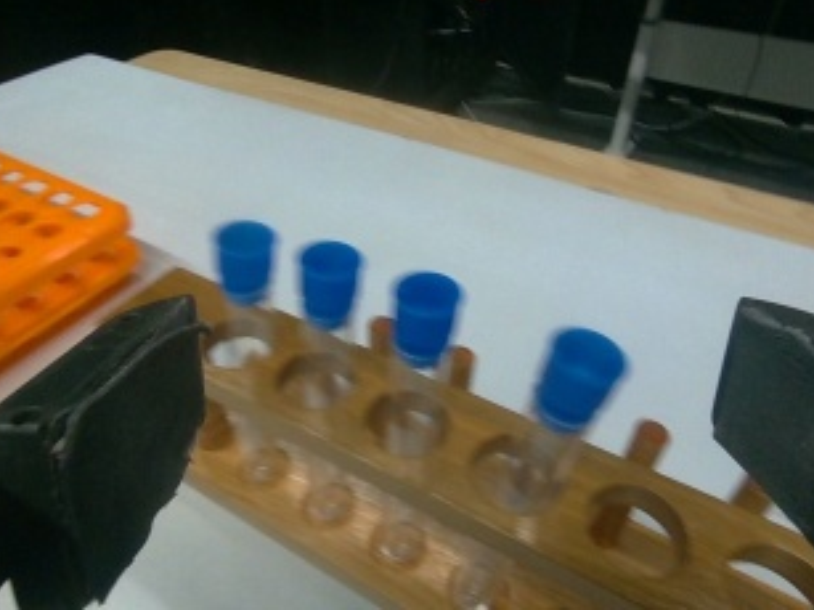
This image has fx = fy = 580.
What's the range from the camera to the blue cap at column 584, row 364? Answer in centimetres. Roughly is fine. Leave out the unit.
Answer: 12
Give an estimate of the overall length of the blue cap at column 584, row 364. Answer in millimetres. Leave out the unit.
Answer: 23
